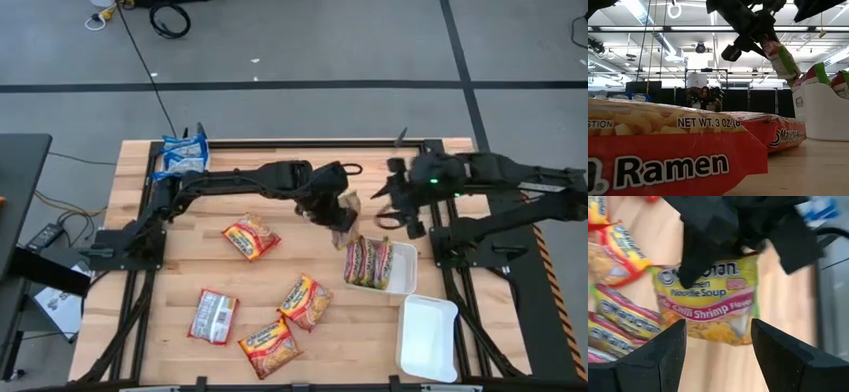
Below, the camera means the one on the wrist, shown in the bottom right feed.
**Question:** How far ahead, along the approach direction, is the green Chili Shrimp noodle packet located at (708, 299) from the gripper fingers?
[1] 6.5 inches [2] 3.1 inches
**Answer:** [2] 3.1 inches

